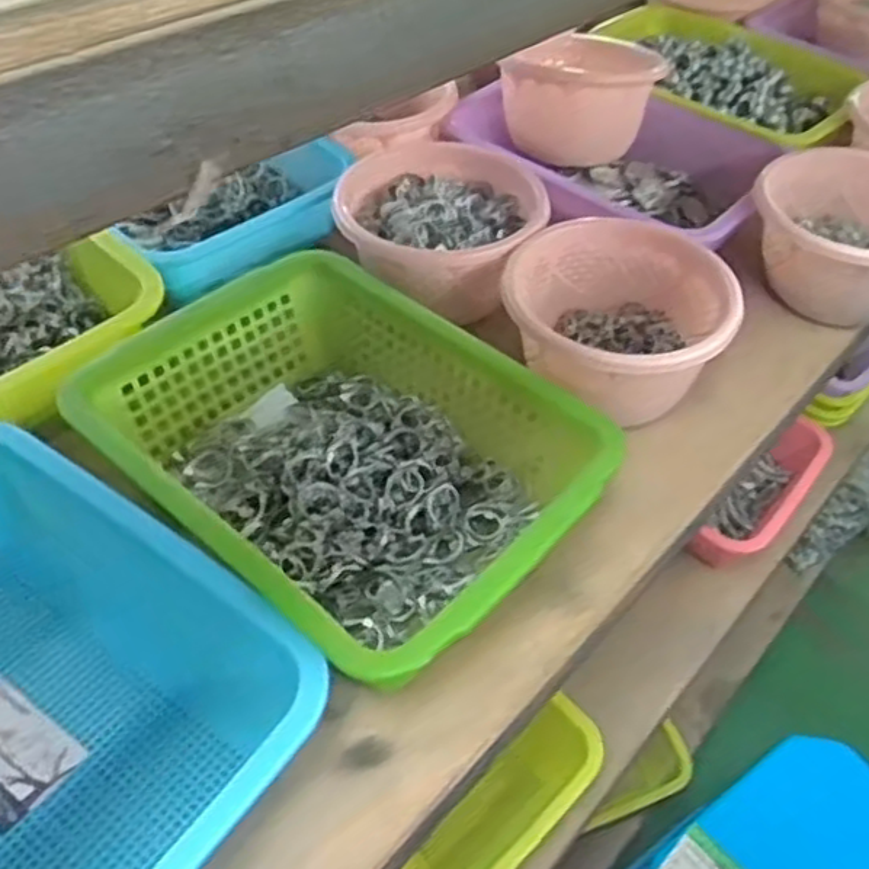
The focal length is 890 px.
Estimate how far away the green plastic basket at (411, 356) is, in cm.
50.2
